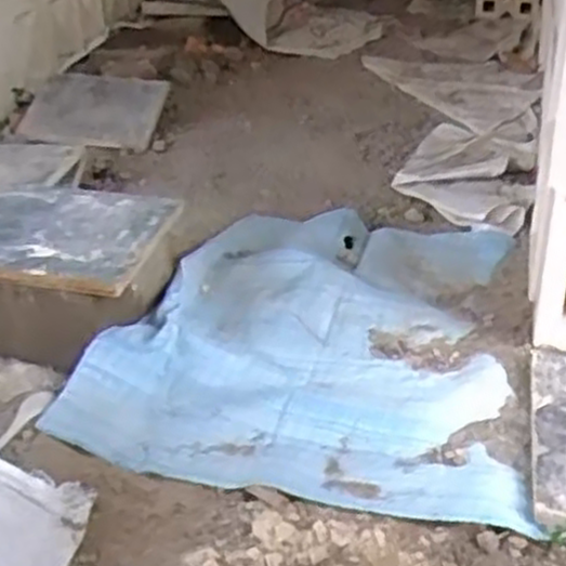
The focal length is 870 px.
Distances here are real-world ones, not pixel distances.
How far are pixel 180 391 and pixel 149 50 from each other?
1.492m

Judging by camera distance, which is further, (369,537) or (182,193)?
(182,193)

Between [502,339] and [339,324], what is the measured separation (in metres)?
0.205

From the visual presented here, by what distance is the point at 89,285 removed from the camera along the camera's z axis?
97.4 centimetres

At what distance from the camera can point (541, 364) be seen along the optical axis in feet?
3.242

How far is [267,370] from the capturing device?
1.011 metres

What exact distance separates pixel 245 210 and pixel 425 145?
1.559ft

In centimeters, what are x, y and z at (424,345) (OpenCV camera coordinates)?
(17.2, 7.6, 105.3)

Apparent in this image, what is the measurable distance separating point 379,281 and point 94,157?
65.4 cm

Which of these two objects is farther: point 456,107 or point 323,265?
point 456,107

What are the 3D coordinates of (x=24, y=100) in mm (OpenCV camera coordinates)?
(-534, -381, 1836)

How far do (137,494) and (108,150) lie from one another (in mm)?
919

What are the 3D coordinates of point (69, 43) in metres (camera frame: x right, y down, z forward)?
(-0.526, -0.594, 2.172)

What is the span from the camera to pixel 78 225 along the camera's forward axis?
1.096 m

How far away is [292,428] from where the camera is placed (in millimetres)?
923

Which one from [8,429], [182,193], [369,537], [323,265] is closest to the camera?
[369,537]

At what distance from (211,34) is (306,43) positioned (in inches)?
11.67

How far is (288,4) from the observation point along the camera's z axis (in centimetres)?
283.3

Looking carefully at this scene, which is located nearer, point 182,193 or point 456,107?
point 182,193

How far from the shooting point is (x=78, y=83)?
1.796 meters

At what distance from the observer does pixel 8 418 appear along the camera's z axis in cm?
92.3

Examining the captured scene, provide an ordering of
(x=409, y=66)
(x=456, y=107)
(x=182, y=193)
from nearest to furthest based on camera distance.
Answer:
(x=182, y=193) → (x=456, y=107) → (x=409, y=66)

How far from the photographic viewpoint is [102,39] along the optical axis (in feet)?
7.731
